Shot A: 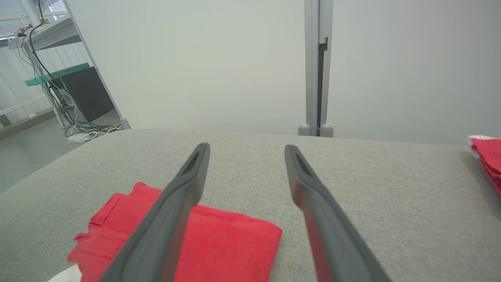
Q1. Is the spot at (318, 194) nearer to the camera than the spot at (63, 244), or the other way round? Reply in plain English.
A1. Measured from the camera, the closer of the spot at (63, 244) and the spot at (318, 194) is the spot at (318, 194).

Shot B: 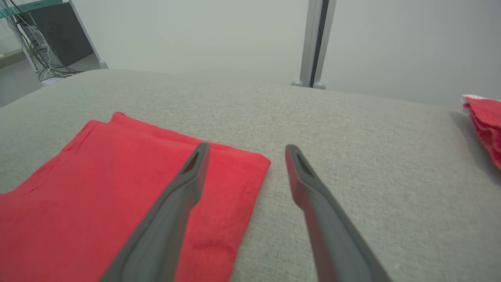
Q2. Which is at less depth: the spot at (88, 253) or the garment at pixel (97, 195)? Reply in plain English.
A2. In this photo, of the spot at (88, 253) and the garment at pixel (97, 195), the one closer to the camera is the spot at (88, 253).

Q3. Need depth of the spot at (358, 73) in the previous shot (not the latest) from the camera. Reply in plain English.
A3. Looking through the camera, the spot at (358, 73) in the previous shot (not the latest) is about 20.6 in away.

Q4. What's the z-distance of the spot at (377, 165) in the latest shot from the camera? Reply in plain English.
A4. The estimated depth of the spot at (377, 165) in the latest shot from the camera is 7.4 in.

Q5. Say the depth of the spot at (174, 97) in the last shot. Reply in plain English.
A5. The depth at the spot at (174, 97) in the last shot is 12.7 in.

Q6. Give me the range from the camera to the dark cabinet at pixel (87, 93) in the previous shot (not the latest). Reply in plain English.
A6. The dark cabinet at pixel (87, 93) in the previous shot (not the latest) appears at a camera distance of 72.5 in.

